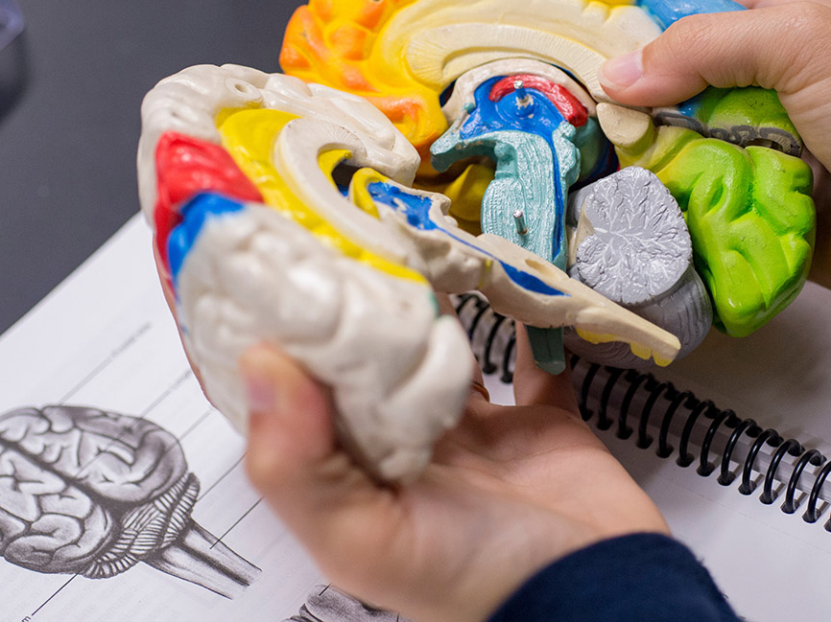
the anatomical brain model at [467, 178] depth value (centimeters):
46
